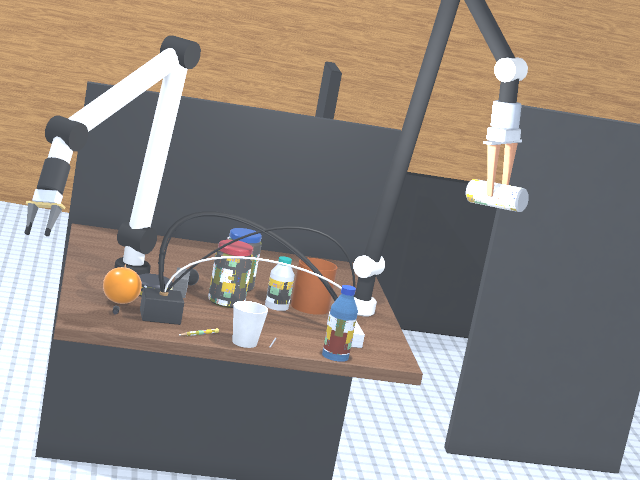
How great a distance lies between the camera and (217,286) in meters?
3.341

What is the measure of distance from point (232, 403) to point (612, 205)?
1.253m

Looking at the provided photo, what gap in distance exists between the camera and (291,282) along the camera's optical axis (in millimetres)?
3393

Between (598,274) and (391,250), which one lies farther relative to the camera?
(391,250)

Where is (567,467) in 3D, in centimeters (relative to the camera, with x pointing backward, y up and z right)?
(-452.2, -69.7, 75.8)

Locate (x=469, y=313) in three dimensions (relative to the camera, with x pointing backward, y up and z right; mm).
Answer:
(-5513, -274, 558)

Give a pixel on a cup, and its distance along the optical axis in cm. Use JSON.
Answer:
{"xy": [248, 323], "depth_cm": 310.4}

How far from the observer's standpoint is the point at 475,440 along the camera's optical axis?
445.7cm

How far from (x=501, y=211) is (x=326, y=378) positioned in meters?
0.736

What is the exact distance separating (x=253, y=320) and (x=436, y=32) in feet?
2.493

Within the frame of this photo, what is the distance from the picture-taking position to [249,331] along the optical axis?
311.2 centimetres

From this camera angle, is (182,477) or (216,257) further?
(182,477)

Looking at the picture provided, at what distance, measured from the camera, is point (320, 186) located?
12.502ft

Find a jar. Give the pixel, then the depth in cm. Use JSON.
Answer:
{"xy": [230, 274], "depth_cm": 332.4}

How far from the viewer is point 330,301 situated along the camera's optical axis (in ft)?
11.298

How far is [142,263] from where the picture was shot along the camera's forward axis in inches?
134.84

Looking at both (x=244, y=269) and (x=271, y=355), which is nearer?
(x=271, y=355)

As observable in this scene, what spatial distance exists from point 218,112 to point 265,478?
102.7 cm

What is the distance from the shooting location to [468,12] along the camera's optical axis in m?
5.944
